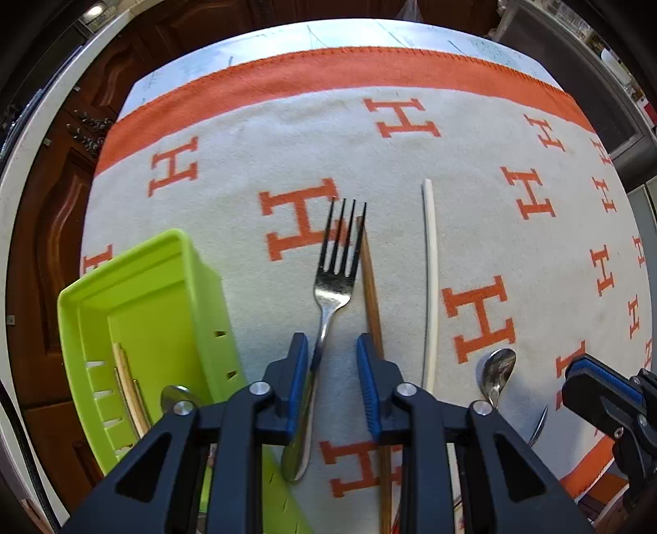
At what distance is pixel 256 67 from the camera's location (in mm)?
168

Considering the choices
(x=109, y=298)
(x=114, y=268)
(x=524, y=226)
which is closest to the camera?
(x=114, y=268)

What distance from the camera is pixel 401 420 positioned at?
0.07m

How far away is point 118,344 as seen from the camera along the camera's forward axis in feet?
0.42

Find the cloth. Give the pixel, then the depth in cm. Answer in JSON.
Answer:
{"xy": [246, 164], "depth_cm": 14.8}

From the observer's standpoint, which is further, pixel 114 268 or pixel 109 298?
pixel 109 298

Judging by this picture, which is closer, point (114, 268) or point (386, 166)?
point (114, 268)

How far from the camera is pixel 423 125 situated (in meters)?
0.15

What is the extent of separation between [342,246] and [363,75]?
0.16m

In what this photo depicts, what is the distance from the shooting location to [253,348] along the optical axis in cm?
13.0

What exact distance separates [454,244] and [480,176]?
6.1 centimetres

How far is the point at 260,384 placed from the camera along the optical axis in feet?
0.26

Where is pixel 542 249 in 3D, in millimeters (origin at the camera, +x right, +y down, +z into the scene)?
(158, -22, 135)

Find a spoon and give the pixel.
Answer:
(177, 397)

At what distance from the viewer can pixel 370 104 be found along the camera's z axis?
155 millimetres

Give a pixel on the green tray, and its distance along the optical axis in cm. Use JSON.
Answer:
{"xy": [136, 312], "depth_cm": 13.2}

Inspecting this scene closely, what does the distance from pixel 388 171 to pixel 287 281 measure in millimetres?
91

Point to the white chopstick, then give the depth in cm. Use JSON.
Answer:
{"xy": [429, 279], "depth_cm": 13.2}

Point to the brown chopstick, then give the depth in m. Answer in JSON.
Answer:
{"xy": [372, 296], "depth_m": 0.132}

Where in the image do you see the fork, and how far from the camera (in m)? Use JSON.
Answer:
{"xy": [329, 312], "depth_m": 0.132}

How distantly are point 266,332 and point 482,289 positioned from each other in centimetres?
12.8

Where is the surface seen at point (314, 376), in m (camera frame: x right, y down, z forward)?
(-0.007, 0.051, 0.127)

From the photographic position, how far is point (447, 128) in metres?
0.15
